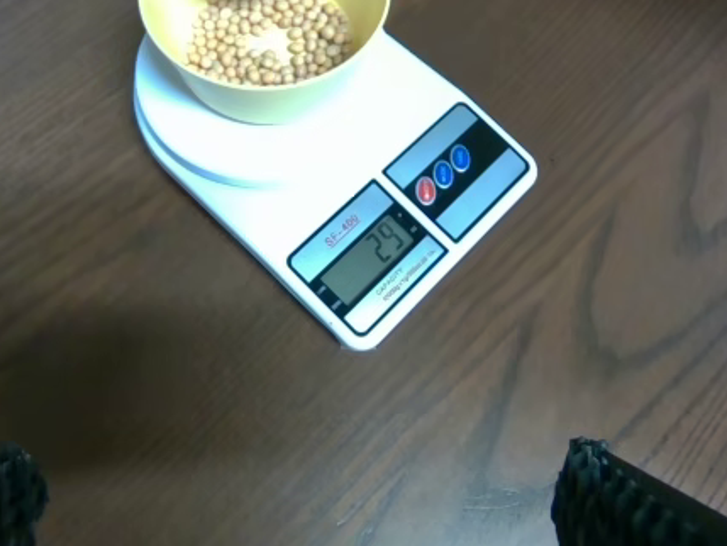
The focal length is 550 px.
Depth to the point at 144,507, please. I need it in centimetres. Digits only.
24
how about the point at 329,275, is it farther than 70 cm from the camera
No.
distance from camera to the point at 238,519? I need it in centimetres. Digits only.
25
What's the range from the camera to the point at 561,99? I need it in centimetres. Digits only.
36
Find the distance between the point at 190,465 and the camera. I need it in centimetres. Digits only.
25
